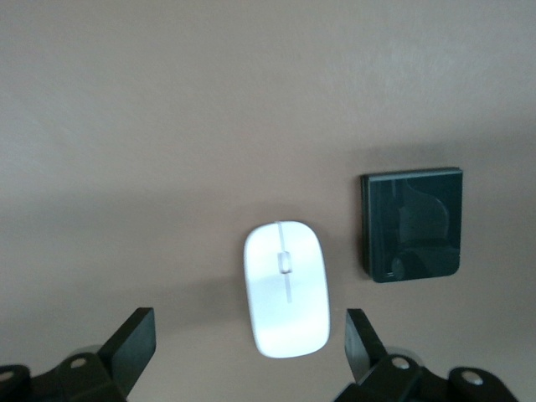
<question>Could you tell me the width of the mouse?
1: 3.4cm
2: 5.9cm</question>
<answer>2</answer>
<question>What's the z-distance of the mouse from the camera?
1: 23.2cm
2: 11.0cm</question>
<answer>1</answer>
